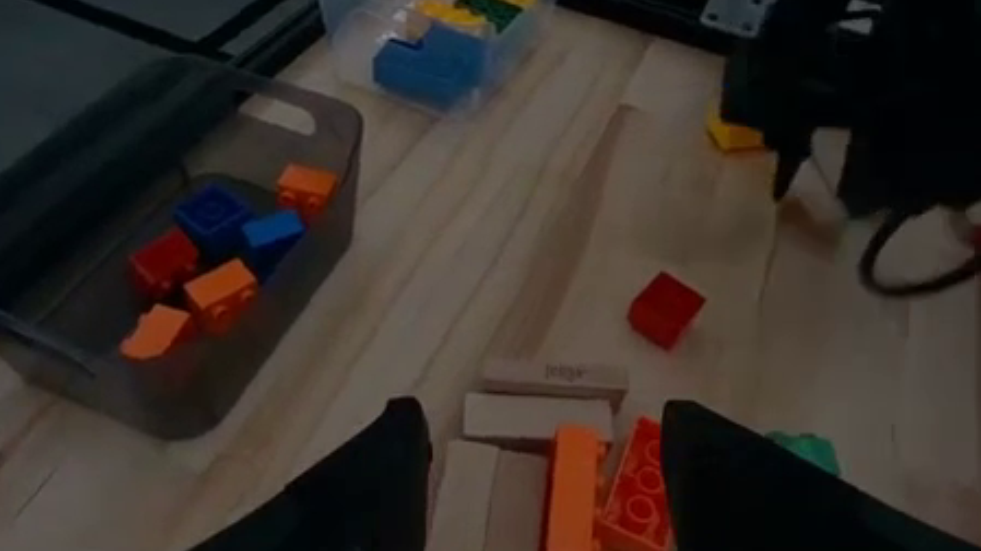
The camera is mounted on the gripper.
Suppose the image is mirrored across its vertical midline. Is the orange brick at pixel (219, 291) then left or right of centre?
1. right
2. left
Answer: 1
If you cropped inward from the left edge of this photo, which would be cut off first, the small red cube brick at pixel (667, 302) or the orange brick at pixel (219, 291)?
1. the orange brick
2. the small red cube brick
Answer: 1
